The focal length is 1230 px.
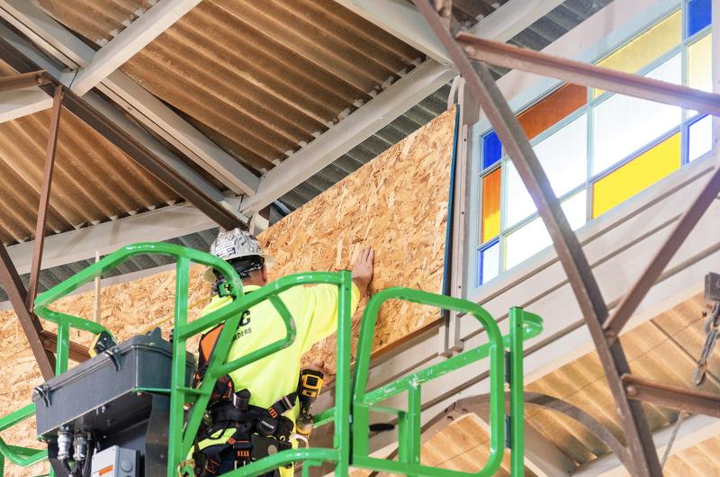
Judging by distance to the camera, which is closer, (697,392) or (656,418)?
(697,392)

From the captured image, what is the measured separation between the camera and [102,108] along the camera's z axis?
1283 cm

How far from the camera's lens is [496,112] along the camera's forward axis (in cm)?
730

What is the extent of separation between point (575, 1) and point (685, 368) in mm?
4514

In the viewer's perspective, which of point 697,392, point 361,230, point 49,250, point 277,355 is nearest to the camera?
point 697,392

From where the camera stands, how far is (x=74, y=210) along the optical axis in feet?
47.3

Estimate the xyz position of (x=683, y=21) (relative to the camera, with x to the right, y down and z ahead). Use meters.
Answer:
(2.16, -1.45, 8.23)

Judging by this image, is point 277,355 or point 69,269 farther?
point 69,269

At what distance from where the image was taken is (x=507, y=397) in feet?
29.2

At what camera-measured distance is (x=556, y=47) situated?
30.9 ft

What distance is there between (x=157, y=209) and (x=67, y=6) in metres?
2.97

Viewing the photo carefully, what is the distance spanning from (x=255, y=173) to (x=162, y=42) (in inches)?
78.7

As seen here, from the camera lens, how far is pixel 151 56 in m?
12.2

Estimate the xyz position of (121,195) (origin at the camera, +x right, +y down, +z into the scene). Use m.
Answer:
(-2.72, -0.49, 14.09)

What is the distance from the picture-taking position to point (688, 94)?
262 inches

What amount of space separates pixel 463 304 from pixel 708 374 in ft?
6.00

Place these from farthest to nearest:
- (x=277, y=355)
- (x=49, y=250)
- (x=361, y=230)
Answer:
(x=49, y=250) > (x=361, y=230) > (x=277, y=355)

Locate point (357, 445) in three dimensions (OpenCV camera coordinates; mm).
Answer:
(-12, 1119, 6691)

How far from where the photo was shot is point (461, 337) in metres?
9.09

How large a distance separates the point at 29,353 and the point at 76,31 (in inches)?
147

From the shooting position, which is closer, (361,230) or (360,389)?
(360,389)

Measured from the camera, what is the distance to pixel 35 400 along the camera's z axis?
777 centimetres

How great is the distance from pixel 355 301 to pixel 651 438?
10.5ft
